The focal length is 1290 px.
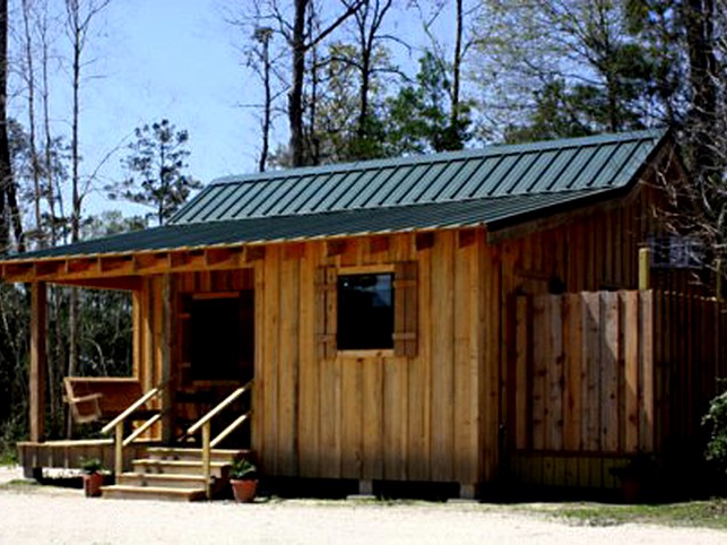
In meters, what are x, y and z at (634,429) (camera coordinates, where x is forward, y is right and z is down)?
(12.92, 2.71, 1.56)

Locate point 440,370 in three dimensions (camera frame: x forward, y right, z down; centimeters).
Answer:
(1332, 79, 101)

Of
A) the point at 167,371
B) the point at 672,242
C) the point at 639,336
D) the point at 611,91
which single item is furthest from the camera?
the point at 611,91

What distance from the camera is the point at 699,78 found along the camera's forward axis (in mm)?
20175

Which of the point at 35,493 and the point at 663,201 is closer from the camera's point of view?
the point at 35,493

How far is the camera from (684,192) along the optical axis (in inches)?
746

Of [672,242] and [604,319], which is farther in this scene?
[672,242]

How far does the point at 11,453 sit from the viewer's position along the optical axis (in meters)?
21.4

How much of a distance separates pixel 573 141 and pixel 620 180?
131 cm

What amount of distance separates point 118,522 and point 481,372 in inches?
153

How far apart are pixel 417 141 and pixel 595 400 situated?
49.8 ft

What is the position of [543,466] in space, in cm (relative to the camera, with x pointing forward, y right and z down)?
(1361, 189, 204)

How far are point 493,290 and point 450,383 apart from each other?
1.09 meters

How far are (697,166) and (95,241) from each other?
9.86 metres

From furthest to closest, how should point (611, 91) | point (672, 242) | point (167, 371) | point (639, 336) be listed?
point (611, 91), point (672, 242), point (167, 371), point (639, 336)

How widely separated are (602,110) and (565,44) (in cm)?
230

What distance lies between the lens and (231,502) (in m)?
13.5

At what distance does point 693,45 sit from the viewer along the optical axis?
72.1 ft

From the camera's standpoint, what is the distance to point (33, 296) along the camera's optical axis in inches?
639

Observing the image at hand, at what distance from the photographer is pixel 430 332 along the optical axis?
13403 mm

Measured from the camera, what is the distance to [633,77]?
2419 centimetres

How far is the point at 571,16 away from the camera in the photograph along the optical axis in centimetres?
2653

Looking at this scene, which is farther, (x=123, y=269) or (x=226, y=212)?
(x=226, y=212)
